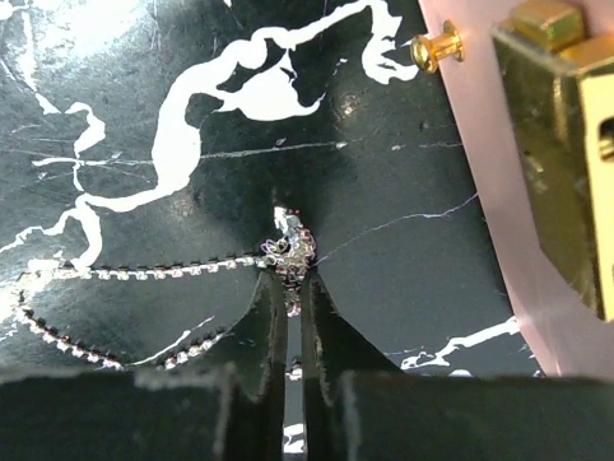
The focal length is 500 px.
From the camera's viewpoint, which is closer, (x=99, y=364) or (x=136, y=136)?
(x=136, y=136)

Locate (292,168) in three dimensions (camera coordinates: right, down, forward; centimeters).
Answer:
(-0.4, -1.6, 13.0)

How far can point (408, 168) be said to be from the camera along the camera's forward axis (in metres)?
0.13

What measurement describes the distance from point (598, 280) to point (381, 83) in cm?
7.7

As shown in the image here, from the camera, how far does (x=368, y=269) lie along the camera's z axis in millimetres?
153

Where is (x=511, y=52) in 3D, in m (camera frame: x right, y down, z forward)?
(0.021, -0.018, 0.050)

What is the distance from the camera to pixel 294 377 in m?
0.09

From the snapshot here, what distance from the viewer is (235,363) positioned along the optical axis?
0.08m

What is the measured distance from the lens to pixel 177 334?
162 millimetres

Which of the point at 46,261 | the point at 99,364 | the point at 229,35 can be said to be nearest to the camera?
the point at 229,35

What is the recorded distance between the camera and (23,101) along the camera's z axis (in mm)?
112

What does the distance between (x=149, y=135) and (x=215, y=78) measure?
2.2 cm

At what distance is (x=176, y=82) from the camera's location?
0.372 ft

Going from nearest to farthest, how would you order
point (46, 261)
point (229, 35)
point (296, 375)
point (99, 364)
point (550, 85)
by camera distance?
point (550, 85) → point (296, 375) → point (229, 35) → point (46, 261) → point (99, 364)

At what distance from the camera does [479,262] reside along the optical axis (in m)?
0.16

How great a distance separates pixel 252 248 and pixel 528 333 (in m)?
0.09

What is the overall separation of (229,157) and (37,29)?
0.05 m

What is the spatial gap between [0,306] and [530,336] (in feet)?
0.52

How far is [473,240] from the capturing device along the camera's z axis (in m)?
0.15

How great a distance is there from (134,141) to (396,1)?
0.07m

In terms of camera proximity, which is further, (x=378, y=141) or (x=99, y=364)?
(x=99, y=364)

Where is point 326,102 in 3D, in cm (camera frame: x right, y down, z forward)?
(0.5, -3.1, 12.0)

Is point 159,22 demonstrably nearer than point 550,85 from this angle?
No
